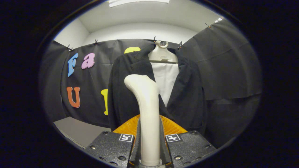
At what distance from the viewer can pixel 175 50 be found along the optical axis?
31.4cm

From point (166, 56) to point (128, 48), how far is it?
2.146 feet

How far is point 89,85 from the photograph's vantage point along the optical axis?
1.951 ft

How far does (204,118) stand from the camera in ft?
0.923

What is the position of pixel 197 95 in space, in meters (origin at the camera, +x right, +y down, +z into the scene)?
(0.190, 0.049, 0.265)

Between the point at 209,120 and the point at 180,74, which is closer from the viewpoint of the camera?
the point at 180,74

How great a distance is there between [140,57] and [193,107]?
11.85 inches

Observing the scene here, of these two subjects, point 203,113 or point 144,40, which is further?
point 144,40

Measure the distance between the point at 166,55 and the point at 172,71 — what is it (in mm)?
93

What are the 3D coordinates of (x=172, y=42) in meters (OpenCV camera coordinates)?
(0.287, -0.694, 0.880)

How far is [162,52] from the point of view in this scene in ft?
0.989

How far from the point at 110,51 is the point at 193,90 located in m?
0.897

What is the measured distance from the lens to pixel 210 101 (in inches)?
17.76

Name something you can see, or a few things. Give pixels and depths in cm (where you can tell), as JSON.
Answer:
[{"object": "white hanger", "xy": [161, 54]}, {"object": "white steamer", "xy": [146, 109]}, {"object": "dark jacket", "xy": [187, 98], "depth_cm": 25.4}]

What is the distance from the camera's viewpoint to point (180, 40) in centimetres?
92.3

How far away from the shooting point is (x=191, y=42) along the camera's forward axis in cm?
61.7

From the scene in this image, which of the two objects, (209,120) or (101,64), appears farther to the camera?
(101,64)

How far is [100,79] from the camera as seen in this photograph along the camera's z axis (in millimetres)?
636
